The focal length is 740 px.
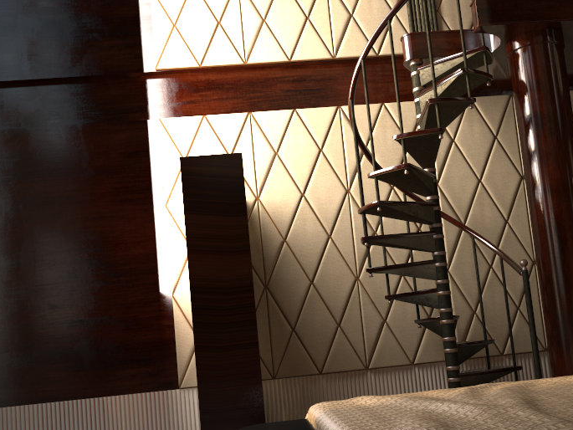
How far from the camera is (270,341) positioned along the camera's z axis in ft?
15.6

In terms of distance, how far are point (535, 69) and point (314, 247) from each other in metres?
1.74

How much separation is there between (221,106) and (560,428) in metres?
3.98

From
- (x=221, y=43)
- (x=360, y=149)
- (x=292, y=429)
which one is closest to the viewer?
(x=292, y=429)

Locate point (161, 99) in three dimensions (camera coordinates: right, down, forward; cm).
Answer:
(-85, -78, 509)

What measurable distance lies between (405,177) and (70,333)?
7.60ft

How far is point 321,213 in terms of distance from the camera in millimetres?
4900

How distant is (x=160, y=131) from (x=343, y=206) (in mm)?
1304

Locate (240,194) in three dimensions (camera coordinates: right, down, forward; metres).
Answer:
(-0.22, -0.10, 3.66)

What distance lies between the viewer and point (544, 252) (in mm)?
4052

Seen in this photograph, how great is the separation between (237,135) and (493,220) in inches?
71.4

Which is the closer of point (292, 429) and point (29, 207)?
point (292, 429)

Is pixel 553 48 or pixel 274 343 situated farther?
pixel 274 343

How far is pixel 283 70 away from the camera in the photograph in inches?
203

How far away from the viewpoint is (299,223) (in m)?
4.88

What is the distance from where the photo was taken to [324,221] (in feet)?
16.0

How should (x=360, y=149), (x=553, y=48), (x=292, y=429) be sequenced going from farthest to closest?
(x=360, y=149) → (x=553, y=48) → (x=292, y=429)

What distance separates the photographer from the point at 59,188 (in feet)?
16.0

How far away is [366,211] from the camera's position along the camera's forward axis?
4.28 metres

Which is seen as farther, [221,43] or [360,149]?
[221,43]

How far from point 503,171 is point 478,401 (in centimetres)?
323

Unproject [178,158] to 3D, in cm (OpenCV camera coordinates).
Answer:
(-71, -37, 492)

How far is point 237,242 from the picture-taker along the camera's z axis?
3617 millimetres
